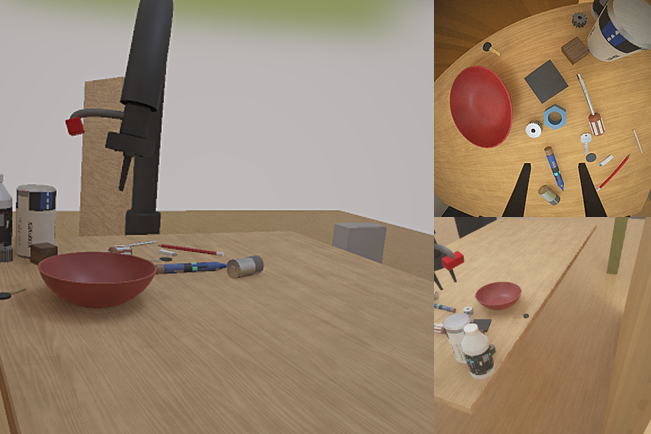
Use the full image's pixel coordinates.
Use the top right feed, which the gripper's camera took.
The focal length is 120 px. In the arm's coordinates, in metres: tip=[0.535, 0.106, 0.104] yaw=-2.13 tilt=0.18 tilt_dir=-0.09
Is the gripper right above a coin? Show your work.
Coin: at (591, 157)
Going straight down, the gripper lands at: (560, 118)
Error right in the image ≈ 0.071 m
Error up in the image ≈ -0.090 m
Image right, in the arm's axes = (cos(yaw), sin(yaw)) = (cos(-2.13), sin(-2.13)) = (-0.531, -0.848)
Image up, in the arm's axes = (-sin(yaw), cos(yaw)) = (0.848, -0.531)
Move = error right × image right + error up × image up = 0.071 × (-0.531, -0.848) + (-0.090) × (0.848, -0.531) = (-0.114, -0.012) m
Target = tip + move = (0.535, 0.106) + (-0.114, -0.012) = (0.421, 0.094) m
Length of the move = √((-0.114)² + (-0.012)²) = 0.115 m
Lined up (within 0.02 m)? 0.115 ≥ 0.02, so no
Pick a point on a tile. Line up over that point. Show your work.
Tile: at (546, 81)
Going straight down, the gripper lands at: (560, 118)
Error right in the image ≈ -0.024 m
Error up in the image ≈ 0.069 m
Image right, in the arm's axes = (cos(yaw), sin(yaw)) = (cos(-2.13), sin(-2.13)) = (-0.531, -0.848)
Image up, in the arm's axes = (-sin(yaw), cos(yaw)) = (0.848, -0.531)
Move = error right × image right + error up × image up = -0.024 × (-0.531, -0.848) + 0.069 × (0.848, -0.531) = (0.071, -0.016) m
Target = tip + move = (0.535, 0.106) + (0.071, -0.016) = (0.606, 0.090) m
Length of the move = √(0.071² + (-0.016)²) = 0.073 m
Lined up before moving (within 0.02 m)? 0.073 ≥ 0.02, so no
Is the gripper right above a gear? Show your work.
Gear: at (535, 126)
Going straight down, the gripper lands at: (560, 118)
Error right in the image ≈ -0.045 m
Error up in the image ≈ -0.009 m
Image right, in the arm's axes = (cos(yaw), sin(yaw)) = (cos(-2.13), sin(-2.13)) = (-0.531, -0.848)
Image up, in the arm's axes = (-sin(yaw), cos(yaw)) = (0.848, -0.531)
Move = error right × image right + error up × image up = -0.045 × (-0.531, -0.848) + (-0.009) × (0.848, -0.531) = (0.016, 0.043) m
Target = tip + move = (0.535, 0.106) + (0.016, 0.043) = (0.551, 0.149) m
Length of the move = √(0.016² + 0.043²) = 0.046 m
Lined up (within 0.02 m)? 0.046 ≥ 0.02, so no
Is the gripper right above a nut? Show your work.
Nut: at (553, 122)
Going straight down, the gripper lands at: (560, 118)
Error right in the image ≈ -0.012 m
Error up in the image ≈ -0.005 m
Image right, in the arm's axes = (cos(yaw), sin(yaw)) = (cos(-2.13), sin(-2.13)) = (-0.531, -0.848)
Image up, in the arm's axes = (-sin(yaw), cos(yaw)) = (0.848, -0.531)
Move = error right × image right + error up × image up = -0.012 × (-0.531, -0.848) + (-0.005) × (0.848, -0.531) = (0.002, 0.013) m
Target = tip + move = (0.535, 0.106) + (0.002, 0.013) = (0.537, 0.119) m
Length of the move = √(0.002² + 0.013²) = 0.013 m
Lined up (within 0.02 m)? 0.013 < 0.02, so yes
